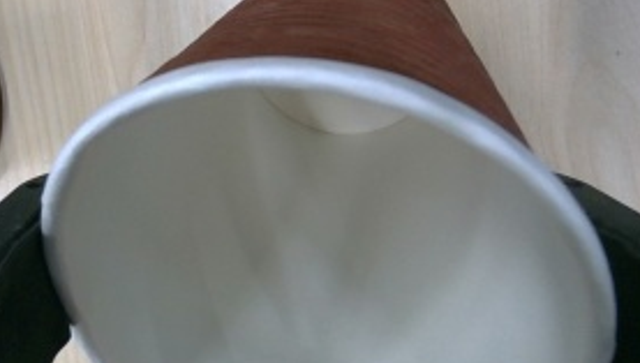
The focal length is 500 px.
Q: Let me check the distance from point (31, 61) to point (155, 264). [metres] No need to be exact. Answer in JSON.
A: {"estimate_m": 0.22}
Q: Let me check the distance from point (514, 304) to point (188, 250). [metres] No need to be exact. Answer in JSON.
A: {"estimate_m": 0.06}
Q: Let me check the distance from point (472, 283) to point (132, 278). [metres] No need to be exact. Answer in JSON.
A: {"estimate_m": 0.06}
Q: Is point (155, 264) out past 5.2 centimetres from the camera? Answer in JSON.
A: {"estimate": true}
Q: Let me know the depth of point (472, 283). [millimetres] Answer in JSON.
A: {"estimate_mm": 93}
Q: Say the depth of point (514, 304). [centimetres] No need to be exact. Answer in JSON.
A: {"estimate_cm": 8}
